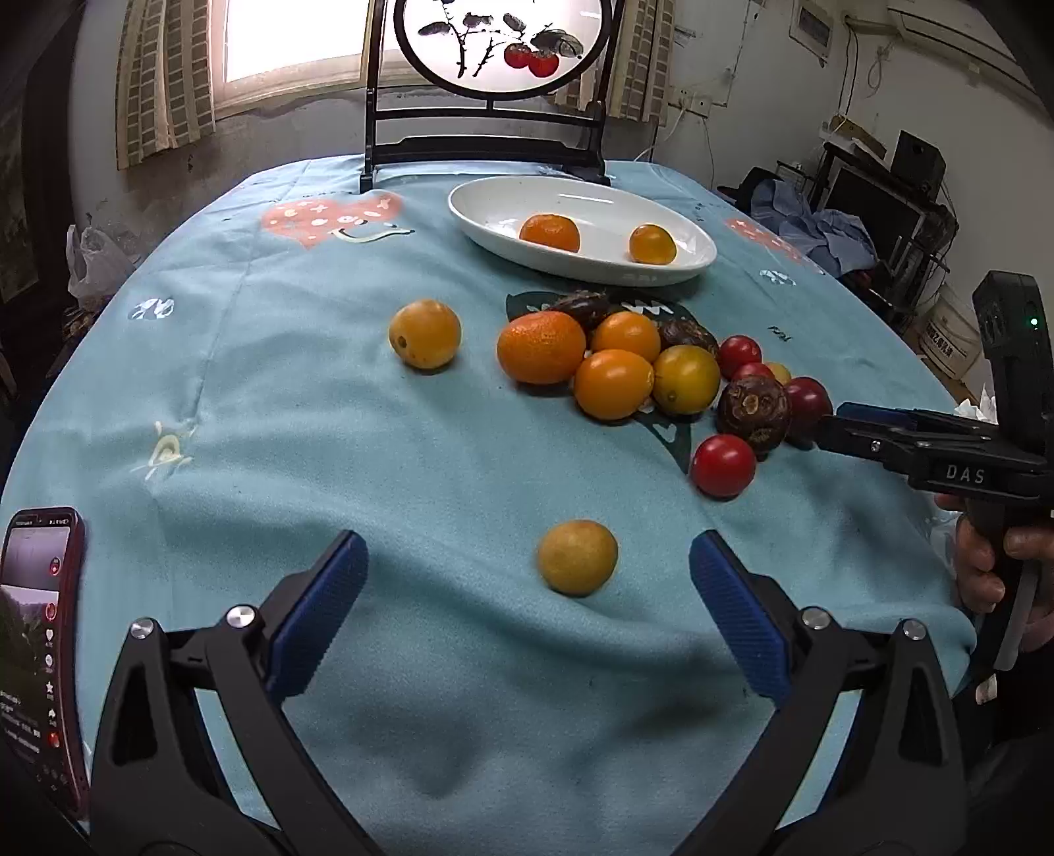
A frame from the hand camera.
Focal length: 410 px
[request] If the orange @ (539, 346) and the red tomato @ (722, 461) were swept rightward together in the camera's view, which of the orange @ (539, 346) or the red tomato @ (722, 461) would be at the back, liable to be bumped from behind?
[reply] the orange
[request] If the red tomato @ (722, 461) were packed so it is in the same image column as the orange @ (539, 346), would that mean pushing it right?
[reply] no
